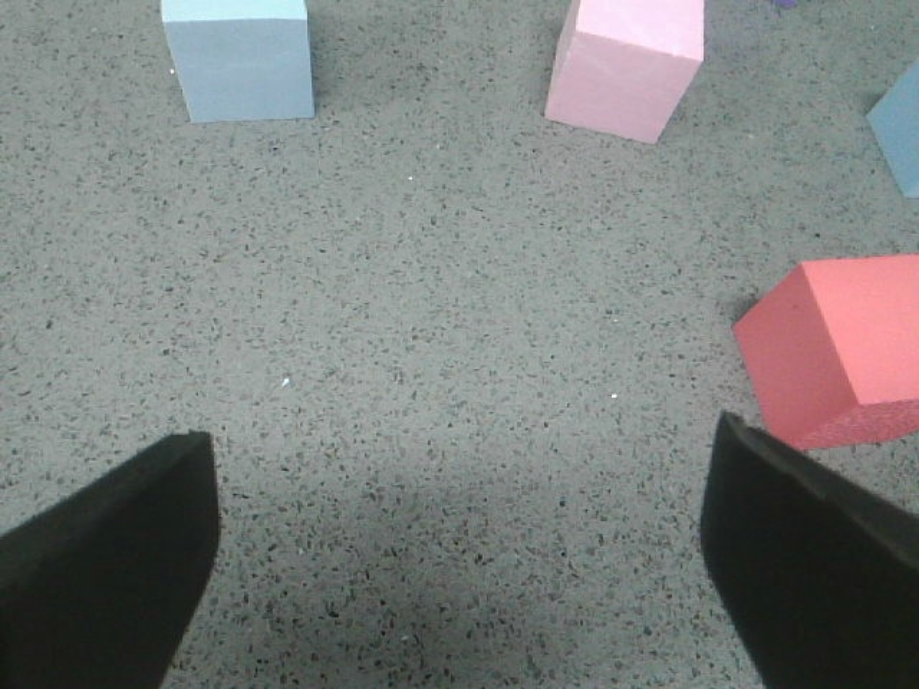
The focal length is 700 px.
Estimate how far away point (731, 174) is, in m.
0.382
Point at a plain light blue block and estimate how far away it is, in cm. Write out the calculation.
Pixel: (240, 50)
Endpoints: (174, 61), (309, 57)
Size in the image = sqrt((309 - 174)^2 + (61 - 57)^2) = 135 px
Actual size ≈ 5.9 cm
Depth = focal length * actual size / size in the image = 700 * 5.9 / 135 = 30.6 cm
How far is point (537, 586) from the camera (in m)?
0.269
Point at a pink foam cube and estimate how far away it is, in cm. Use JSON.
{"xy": [827, 343], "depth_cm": 27.3}
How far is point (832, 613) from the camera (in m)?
0.074
